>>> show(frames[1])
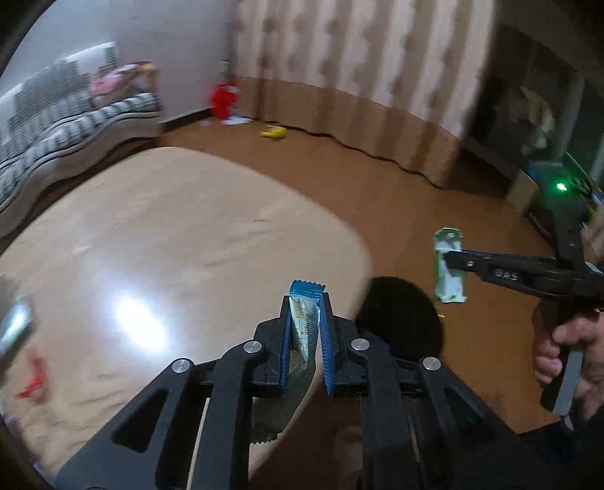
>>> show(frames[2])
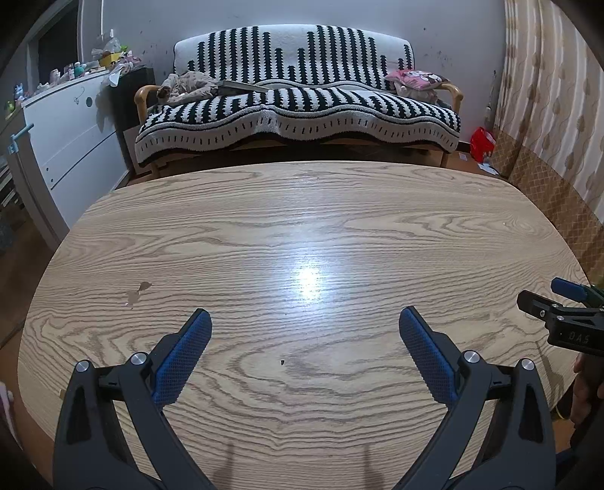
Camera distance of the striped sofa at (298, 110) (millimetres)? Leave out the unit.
840
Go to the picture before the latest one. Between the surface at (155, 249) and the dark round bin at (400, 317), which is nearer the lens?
surface at (155, 249)
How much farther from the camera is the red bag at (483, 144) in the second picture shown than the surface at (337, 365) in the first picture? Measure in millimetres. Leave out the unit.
1538
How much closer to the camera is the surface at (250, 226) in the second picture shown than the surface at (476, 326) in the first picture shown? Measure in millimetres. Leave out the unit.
372
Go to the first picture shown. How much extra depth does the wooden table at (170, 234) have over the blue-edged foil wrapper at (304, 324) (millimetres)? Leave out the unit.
141
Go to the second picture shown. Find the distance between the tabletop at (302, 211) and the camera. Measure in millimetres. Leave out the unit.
331
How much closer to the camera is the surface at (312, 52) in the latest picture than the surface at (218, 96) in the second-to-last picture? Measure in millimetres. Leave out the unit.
680
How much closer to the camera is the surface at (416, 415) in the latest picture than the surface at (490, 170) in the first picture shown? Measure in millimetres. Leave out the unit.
1958
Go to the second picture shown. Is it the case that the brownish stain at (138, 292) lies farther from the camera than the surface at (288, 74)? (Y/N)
N
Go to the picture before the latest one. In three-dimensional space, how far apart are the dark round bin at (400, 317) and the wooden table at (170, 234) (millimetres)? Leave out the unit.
540
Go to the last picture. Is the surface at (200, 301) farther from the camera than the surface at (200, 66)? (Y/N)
N
